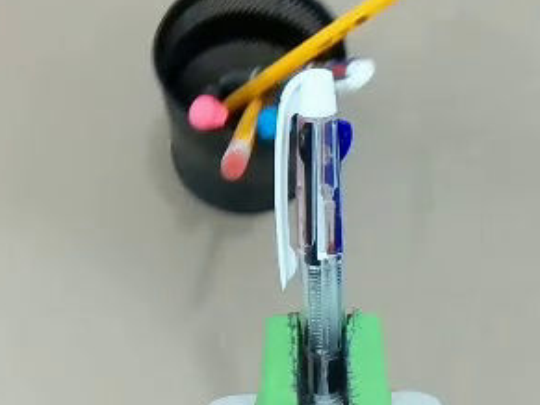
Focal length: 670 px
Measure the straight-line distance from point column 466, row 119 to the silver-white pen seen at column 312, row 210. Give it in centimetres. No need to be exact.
That's roughly 28 cm.

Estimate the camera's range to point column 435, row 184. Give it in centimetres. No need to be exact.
The camera is 37 cm from point column 435, row 184.

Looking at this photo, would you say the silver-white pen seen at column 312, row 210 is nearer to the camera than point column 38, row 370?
Yes

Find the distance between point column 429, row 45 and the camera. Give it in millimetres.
It's about 398 mm away.

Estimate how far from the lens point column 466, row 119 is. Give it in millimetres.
It's about 383 mm away.

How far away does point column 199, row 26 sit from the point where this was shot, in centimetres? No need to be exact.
About 30 cm from the camera.

